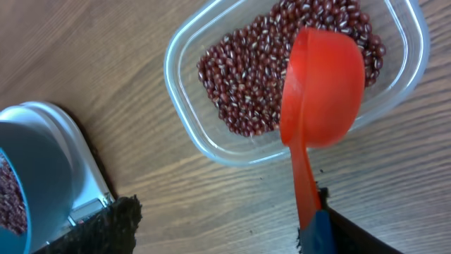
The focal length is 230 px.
need to line the fingers up with the orange scoop, which way, left or right? Answer: right
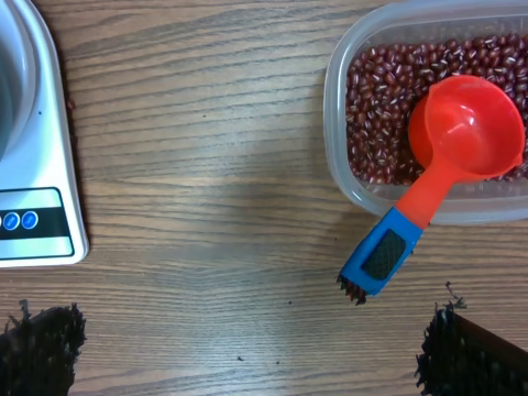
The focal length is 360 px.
need to line the fingers up with the orange scoop at (465, 124), which way, left or right? Answer: right
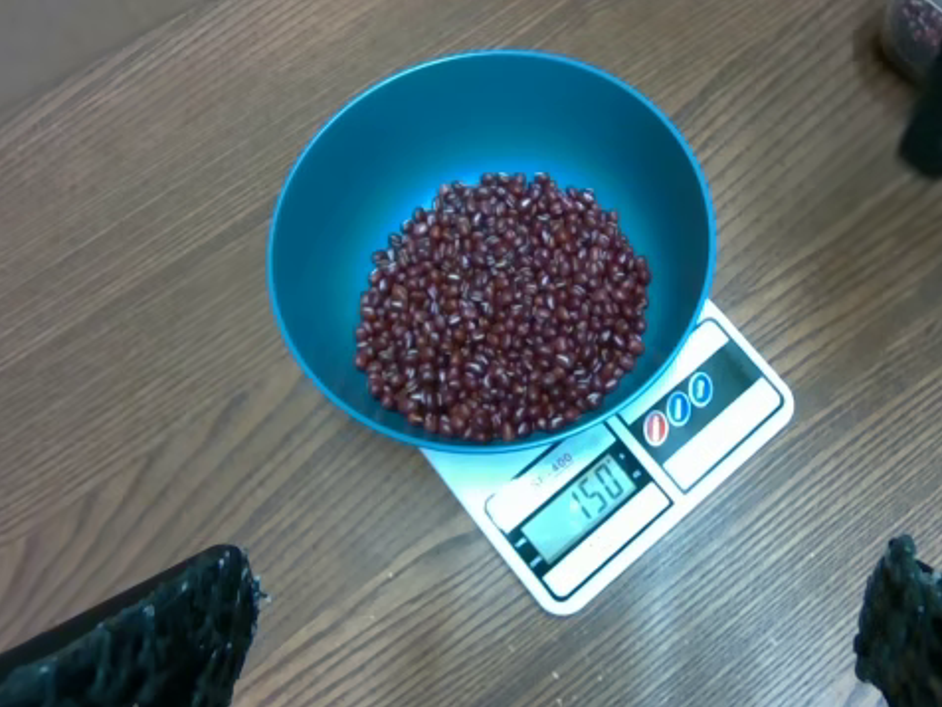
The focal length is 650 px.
need to line the fingers up with the blue bowl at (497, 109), which way, left or right? Answer: left
